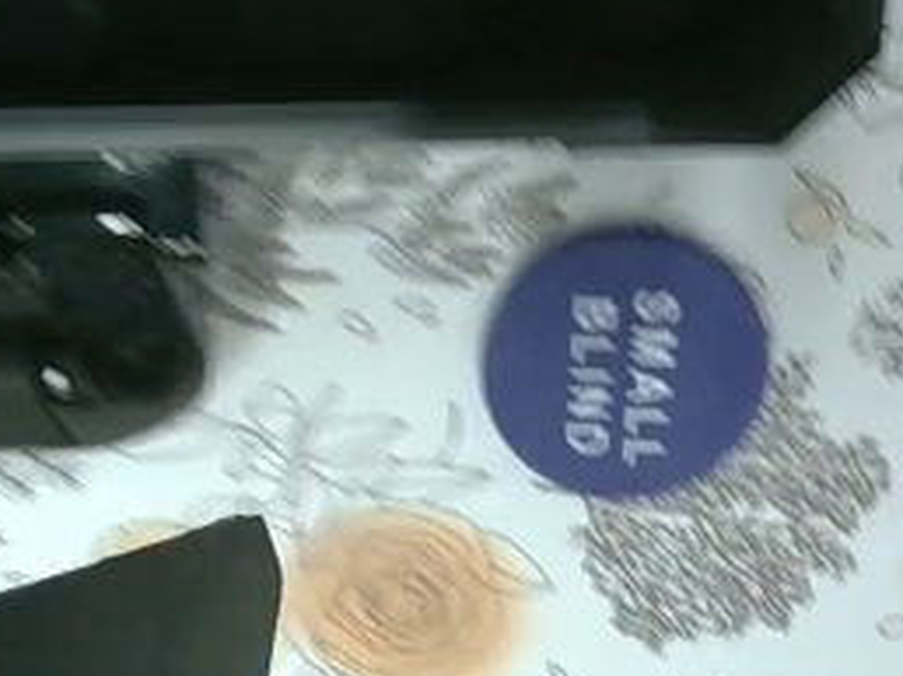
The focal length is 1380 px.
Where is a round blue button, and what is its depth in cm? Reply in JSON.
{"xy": [628, 355], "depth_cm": 22.6}
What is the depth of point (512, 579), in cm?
24.8
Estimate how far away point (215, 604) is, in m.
0.125
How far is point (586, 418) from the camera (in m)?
0.231
